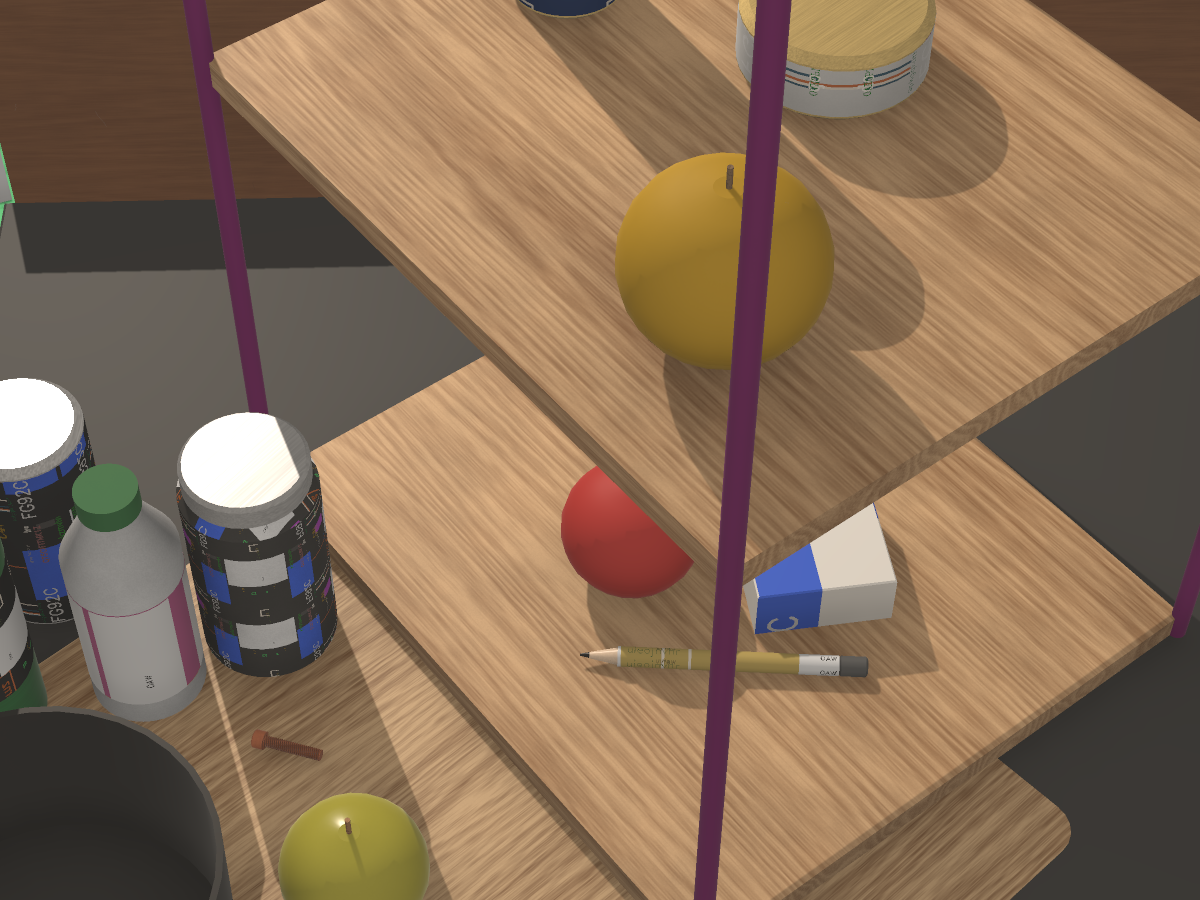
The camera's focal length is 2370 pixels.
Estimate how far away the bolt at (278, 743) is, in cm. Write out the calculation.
Physical span ≈ 3.6 cm
Edges: (252, 737), (322, 755)
Span in pixels = √((322 - 252)² + (755 - 737)²) = 72 px
Depth = focal length × physical span / span in pixels = 2370 × 3.6 / 72 = 118.5 cm
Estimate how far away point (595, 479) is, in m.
1.18
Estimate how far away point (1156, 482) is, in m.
1.28
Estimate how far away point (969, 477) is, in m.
1.26
